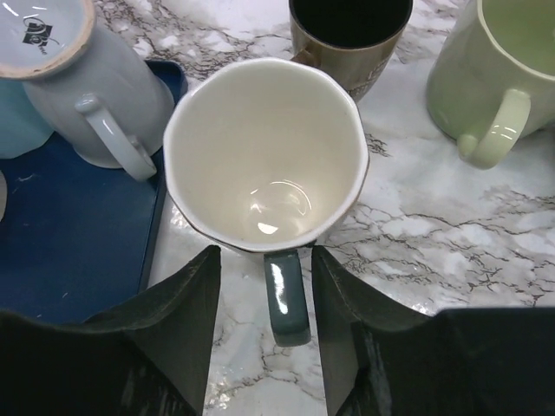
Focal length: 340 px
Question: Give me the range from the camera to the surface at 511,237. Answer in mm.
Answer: 233 millimetres, roughly.

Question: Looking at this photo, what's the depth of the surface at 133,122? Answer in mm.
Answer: Its depth is about 225 millimetres.

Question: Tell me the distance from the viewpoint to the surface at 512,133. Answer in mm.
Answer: Close to 169 millimetres.

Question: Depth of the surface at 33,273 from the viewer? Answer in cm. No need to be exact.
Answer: I'd say 24 centimetres.

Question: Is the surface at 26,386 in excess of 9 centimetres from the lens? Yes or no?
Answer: no

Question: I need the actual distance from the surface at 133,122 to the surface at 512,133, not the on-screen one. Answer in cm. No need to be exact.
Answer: Around 22 centimetres, point to point.

